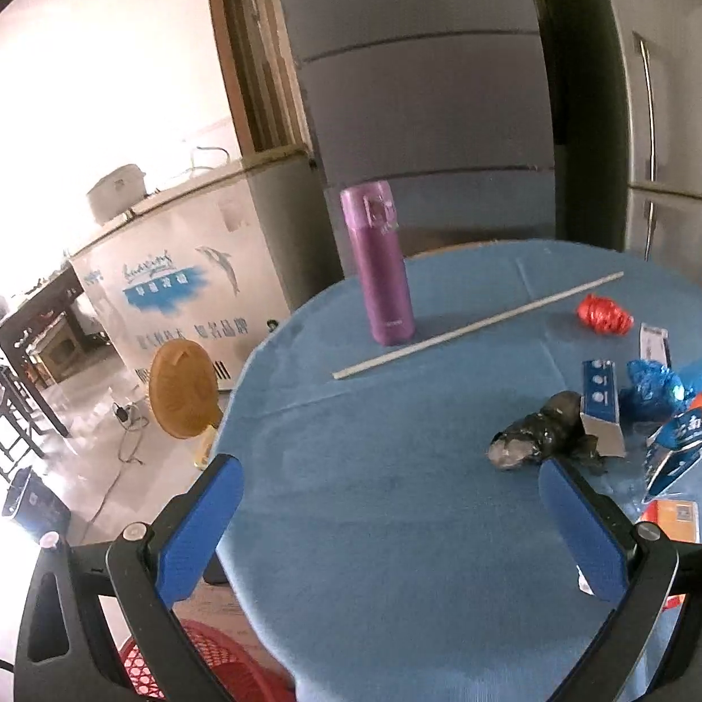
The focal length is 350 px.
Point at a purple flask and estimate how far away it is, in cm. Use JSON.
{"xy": [379, 267], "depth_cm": 42.6}
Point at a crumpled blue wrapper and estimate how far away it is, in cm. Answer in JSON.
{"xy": [654, 384], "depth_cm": 27.5}
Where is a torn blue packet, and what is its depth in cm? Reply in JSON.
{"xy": [673, 455], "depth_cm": 22.7}
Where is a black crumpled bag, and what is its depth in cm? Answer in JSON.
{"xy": [542, 438], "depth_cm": 27.9}
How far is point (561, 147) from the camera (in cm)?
117.6
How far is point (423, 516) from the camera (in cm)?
28.5
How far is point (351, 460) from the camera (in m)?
0.350
